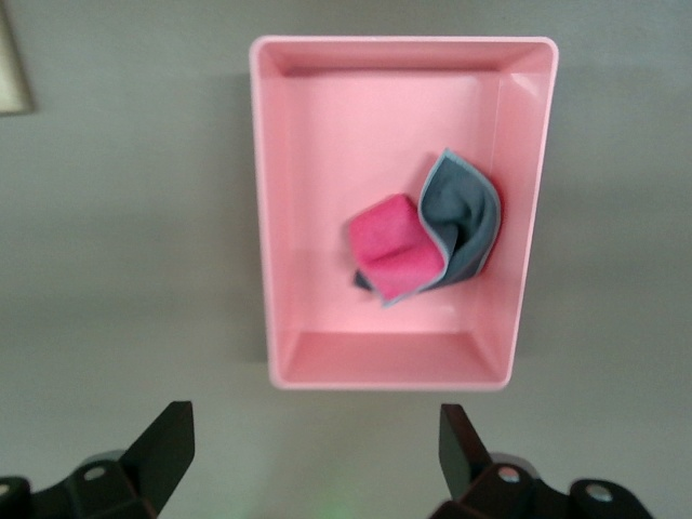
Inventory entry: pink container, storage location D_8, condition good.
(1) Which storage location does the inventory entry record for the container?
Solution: D_8
(2) How far is the cloth at (426, 239) from where the picture was taken?
Solution: around 454 mm
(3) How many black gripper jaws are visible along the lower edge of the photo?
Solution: There are two black gripper jaws visible.
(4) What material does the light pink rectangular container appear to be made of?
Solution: Smooth plastic
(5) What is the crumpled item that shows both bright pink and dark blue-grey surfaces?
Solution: It appears to be a folded cloth.
